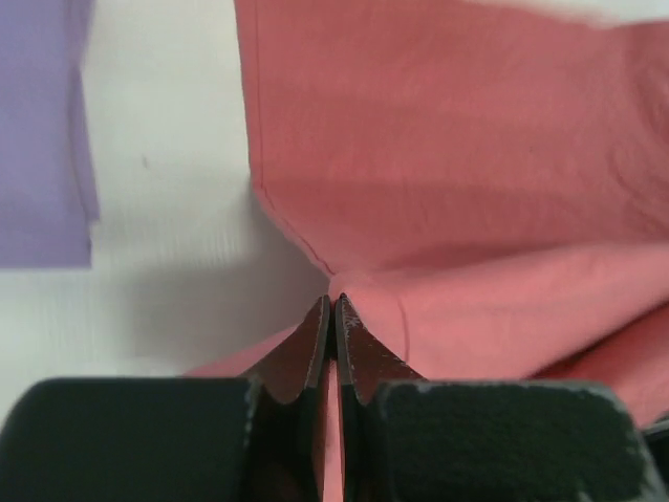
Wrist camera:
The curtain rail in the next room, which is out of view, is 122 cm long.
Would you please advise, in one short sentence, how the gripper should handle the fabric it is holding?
Please keep a gentle but firm grip near the edge and move slowly so the fabric doesn't slip or bunch up.
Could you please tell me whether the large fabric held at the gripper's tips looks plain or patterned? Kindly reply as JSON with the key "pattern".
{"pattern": "plain"}
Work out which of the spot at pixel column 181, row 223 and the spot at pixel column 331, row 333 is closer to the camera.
spot at pixel column 331, row 333
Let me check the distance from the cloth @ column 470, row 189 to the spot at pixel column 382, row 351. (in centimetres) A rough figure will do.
33
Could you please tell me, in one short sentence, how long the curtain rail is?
The curtain rail is 122 cm long.
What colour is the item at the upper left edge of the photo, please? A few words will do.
Purple, or lavender
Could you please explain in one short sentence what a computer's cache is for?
A cache keeps frequently used data close at hand so the computer can get to it more quickly.
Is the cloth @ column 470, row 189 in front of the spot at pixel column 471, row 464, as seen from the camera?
no
